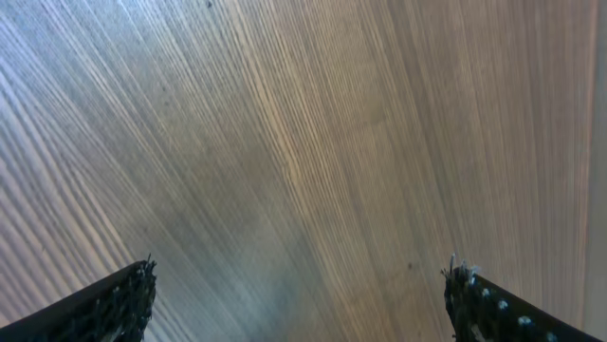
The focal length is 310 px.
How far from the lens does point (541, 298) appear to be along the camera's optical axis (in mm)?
446

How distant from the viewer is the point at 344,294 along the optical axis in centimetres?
30.0

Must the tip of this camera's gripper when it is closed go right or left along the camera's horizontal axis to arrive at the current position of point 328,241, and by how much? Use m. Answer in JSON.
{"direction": "right", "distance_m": 0.023}

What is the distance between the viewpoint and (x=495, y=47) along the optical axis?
0.953 ft

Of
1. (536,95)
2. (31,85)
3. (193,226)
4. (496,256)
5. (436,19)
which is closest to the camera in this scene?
(31,85)

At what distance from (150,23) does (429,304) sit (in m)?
0.379

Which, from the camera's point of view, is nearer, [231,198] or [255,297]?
[231,198]

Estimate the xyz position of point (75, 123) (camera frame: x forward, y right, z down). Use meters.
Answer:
(0.183, -0.138, -0.029)

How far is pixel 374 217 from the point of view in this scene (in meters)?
0.288

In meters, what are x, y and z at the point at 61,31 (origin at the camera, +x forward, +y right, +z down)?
(0.170, -0.136, -0.078)

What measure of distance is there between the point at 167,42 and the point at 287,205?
0.143m

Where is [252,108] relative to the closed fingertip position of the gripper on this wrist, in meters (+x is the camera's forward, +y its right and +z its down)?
(0.125, -0.036, -0.079)

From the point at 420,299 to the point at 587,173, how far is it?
0.289 m

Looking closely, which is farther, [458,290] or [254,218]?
[254,218]

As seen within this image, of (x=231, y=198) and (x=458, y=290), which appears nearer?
(x=458, y=290)

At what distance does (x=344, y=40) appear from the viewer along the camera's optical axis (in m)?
0.233

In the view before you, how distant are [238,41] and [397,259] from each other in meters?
0.251

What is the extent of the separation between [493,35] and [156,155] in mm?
310

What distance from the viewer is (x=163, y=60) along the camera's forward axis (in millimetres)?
192

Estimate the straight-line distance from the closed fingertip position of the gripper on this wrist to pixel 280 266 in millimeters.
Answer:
176

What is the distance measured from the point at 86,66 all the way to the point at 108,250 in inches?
4.71

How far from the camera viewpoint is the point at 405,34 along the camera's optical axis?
9.87 inches

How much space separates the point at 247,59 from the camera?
0.210 meters

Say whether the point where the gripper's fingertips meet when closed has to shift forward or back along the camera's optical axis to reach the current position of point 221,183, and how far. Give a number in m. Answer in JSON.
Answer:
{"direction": "forward", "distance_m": 0.130}

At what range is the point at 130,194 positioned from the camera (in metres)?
0.205

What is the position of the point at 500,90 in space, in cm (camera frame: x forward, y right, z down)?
(30.7, 19.8, -8.2)

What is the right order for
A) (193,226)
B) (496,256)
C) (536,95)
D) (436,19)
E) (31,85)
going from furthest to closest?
(496,256), (536,95), (436,19), (193,226), (31,85)
